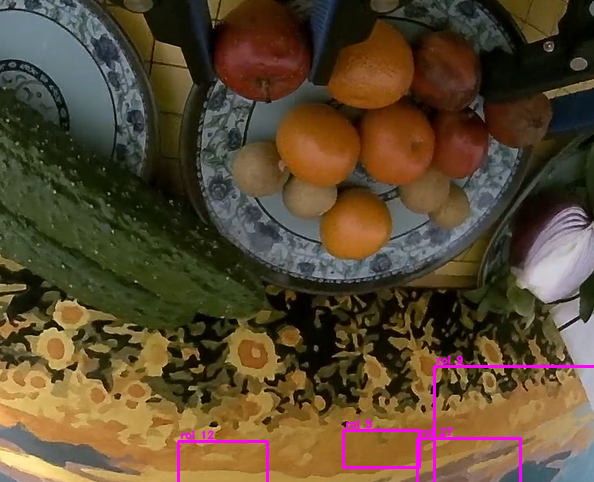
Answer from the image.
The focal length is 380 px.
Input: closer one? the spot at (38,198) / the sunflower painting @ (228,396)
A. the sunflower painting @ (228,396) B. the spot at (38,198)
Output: B
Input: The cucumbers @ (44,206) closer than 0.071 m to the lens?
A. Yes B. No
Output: B
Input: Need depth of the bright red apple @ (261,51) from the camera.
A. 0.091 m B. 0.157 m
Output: A
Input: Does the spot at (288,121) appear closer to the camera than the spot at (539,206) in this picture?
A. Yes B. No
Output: A
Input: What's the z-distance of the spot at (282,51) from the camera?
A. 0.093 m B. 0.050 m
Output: A
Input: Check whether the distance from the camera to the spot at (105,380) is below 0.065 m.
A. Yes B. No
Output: B
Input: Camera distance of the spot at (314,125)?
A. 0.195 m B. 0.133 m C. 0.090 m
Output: B
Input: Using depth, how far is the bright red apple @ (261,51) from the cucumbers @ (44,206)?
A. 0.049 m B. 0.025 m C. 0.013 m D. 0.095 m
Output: D
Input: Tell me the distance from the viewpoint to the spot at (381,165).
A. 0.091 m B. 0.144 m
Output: B
